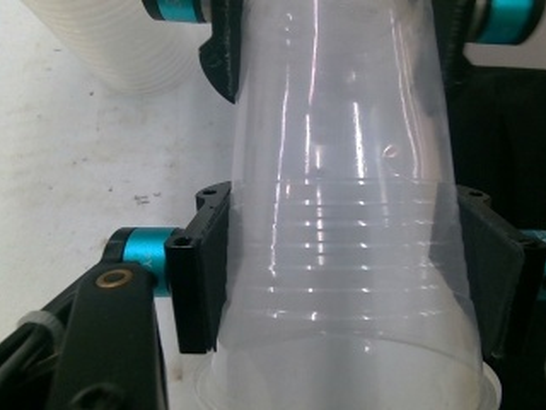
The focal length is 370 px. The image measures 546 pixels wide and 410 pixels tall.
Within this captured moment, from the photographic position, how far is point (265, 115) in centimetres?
8.5

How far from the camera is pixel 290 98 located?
8.4 centimetres

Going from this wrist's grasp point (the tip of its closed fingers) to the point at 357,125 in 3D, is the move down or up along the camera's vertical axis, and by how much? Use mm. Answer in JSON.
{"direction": "up", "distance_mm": 25}

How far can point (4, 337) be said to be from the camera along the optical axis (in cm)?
21.3

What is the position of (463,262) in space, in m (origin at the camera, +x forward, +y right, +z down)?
(0.075, 0.040, 0.012)

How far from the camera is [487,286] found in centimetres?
7.0

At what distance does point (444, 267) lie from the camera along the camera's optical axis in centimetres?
7.2

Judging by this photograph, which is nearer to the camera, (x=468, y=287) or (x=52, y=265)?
(x=468, y=287)

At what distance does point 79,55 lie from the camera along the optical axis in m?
0.22

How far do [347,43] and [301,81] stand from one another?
0.048ft

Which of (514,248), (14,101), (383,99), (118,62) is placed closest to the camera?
(514,248)

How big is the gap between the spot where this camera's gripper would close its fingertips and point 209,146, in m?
0.14

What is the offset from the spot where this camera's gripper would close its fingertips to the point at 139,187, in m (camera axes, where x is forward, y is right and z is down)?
(0.115, -0.098, -0.018)

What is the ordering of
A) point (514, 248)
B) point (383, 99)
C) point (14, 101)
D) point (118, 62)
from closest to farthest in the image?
1. point (514, 248)
2. point (383, 99)
3. point (118, 62)
4. point (14, 101)

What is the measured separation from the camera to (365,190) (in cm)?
7.4

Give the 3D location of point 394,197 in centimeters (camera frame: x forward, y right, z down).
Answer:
(7.4, 2.5, -0.2)

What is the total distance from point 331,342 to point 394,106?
53mm

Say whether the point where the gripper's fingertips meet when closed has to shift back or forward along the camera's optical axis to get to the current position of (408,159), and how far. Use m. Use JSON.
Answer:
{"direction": "back", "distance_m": 0.034}

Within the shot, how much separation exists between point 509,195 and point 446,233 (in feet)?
0.91

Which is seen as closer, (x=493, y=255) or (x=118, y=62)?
(x=493, y=255)

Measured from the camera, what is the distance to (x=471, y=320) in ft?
0.23

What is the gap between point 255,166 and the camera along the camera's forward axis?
0.08 meters

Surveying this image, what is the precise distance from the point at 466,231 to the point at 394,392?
0.122 ft

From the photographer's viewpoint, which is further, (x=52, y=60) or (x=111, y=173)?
(x=52, y=60)

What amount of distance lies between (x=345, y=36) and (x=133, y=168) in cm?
17.7

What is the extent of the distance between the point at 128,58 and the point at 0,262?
13.7 centimetres

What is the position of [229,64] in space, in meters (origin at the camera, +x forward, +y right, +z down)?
(0.088, -0.010, -0.033)
